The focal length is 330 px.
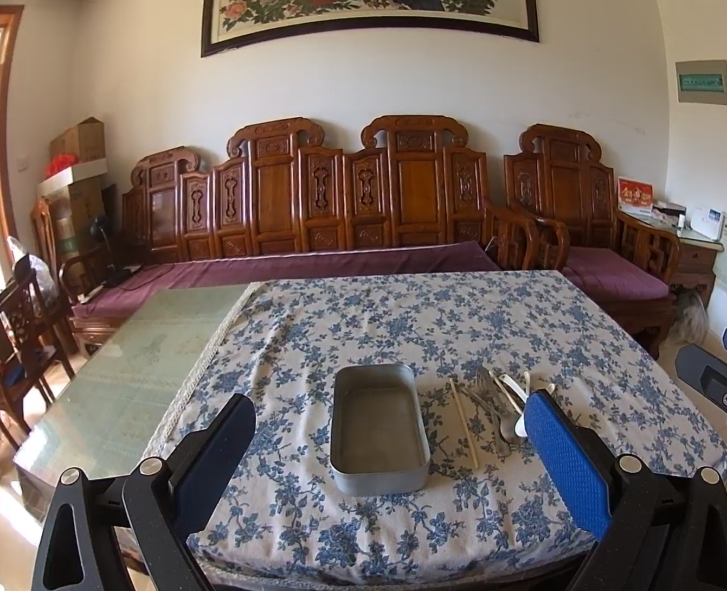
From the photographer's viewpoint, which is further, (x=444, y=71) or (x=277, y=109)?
(x=277, y=109)

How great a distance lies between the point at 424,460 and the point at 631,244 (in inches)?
65.91

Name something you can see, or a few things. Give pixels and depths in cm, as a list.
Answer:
- table (303, 545): 30.3 cm
- single pale chopstick (464, 423): 46.0 cm
- metal tin (380, 433): 46.2 cm

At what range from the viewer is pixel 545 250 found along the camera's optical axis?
3.770 ft

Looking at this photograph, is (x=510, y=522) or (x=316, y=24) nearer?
(x=510, y=522)

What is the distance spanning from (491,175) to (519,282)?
0.89 meters

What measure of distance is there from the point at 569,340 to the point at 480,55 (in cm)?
149.3

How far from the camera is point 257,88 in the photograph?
1.43 m

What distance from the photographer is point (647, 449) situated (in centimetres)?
33.2

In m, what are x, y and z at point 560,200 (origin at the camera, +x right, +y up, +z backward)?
(1.026, 0.508, -1.481)

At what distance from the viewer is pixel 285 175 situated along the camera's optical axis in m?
1.56

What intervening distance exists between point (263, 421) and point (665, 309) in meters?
1.58

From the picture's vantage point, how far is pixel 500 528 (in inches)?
11.63

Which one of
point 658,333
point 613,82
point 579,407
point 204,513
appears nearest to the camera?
point 204,513

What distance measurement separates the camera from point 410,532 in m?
0.31

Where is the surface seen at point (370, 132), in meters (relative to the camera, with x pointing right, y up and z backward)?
(0.023, 0.786, -1.478)

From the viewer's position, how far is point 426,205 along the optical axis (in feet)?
5.08

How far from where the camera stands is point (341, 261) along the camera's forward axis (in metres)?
1.46
